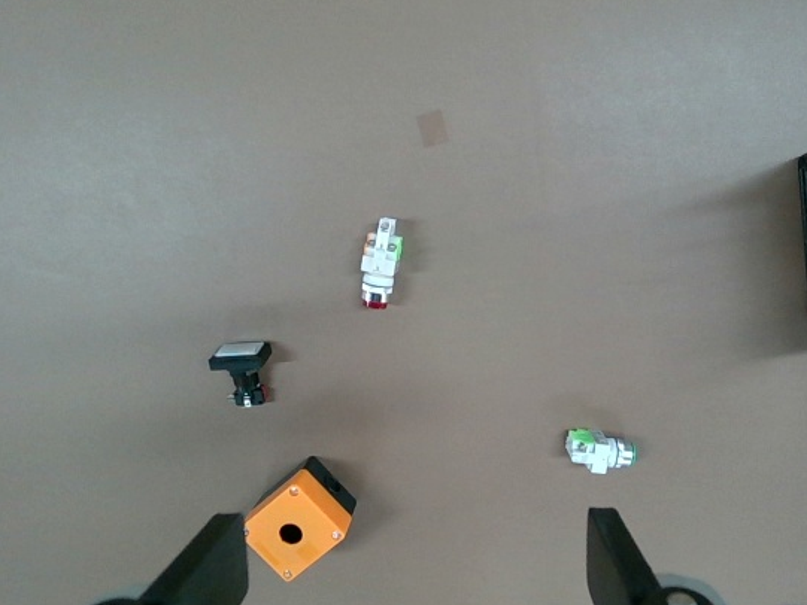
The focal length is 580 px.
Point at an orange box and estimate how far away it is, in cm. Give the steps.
Location: (300, 519)
Endpoints: (273, 491), (328, 550)
Size in pixels = sqrt((328 - 273)^2 + (550 - 491)^2) = 81 px
True size ≈ 7.5 cm
Distance = focal length * true size / size in pixels = 580 * 7.5 / 81 = 53.7 cm
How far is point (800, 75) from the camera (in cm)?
51.2
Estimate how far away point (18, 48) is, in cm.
51.5
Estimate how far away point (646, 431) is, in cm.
57.6
